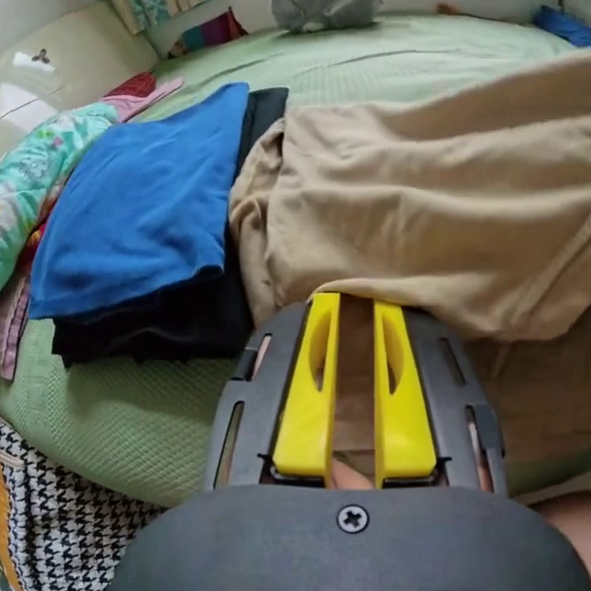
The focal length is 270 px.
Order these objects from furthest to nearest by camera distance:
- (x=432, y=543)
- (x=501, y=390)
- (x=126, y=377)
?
1. (x=126, y=377)
2. (x=501, y=390)
3. (x=432, y=543)

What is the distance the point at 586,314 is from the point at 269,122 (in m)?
0.40

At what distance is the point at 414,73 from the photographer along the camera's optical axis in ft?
1.19

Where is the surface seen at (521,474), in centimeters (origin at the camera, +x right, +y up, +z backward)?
(15.9, -13.3, -12.4)

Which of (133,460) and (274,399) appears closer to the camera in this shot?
(274,399)

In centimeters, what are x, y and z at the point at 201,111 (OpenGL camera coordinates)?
(-14.5, 25.6, -33.2)

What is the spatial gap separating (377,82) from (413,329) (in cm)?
46.7

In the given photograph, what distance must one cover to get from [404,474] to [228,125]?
1.088ft

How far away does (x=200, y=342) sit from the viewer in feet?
0.61

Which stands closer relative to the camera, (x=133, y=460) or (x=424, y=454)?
(x=424, y=454)

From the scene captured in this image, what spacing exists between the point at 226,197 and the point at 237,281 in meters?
0.07

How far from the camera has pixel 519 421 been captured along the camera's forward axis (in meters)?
0.13

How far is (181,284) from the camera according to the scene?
0.615 feet

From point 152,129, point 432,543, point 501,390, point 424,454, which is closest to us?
point 432,543

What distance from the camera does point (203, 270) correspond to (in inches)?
7.00

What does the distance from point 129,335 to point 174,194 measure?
0.13m

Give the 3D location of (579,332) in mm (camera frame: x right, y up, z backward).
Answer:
(210, -25, -127)

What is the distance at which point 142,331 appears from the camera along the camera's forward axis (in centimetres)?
19.9

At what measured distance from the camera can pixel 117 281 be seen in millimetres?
208

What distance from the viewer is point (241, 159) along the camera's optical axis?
0.26m

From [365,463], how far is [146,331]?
18.6cm

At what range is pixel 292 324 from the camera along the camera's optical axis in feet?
0.34
